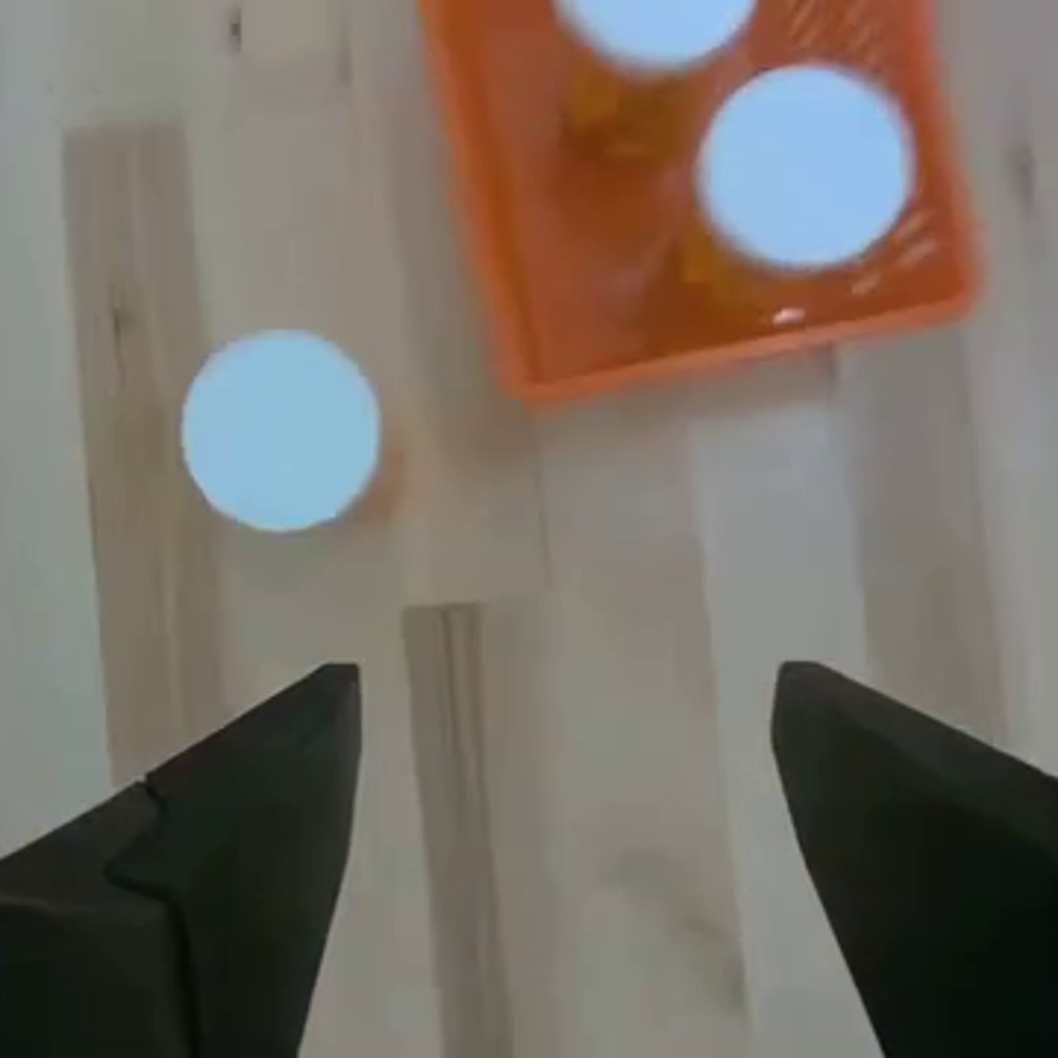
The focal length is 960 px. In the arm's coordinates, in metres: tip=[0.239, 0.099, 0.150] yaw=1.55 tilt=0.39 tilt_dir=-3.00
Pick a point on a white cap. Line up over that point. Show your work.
White cap: at (283, 407)
Spot straight below the gripper: (556, 612)
Offset right in the image ≈ -0.061 m
Offset up in the image ≈ 0.049 m
Image right, in the arm's axes = (cos(yaw), sin(yaw)) = (cos(1.55), sin(1.55)) = (0.021, 1.000)
Image up, in the arm's axes = (-sin(yaw), cos(yaw)) = (-1.000, 0.021)
Move = offset right * image right + offset up * image up = -0.061 * (0.021, 1.000) + 0.049 * (-1.000, 0.021) = (-0.050, -0.060) m
New position = tip + move = (0.239, 0.099) + (-0.050, -0.060) = (0.189, 0.039) m
Length of the move = sqrt((-0.050)^2 + (-0.060)^2) = 0.078 m
Lined up already (within 0.02 m)? 0.078 >= 0.02, so no
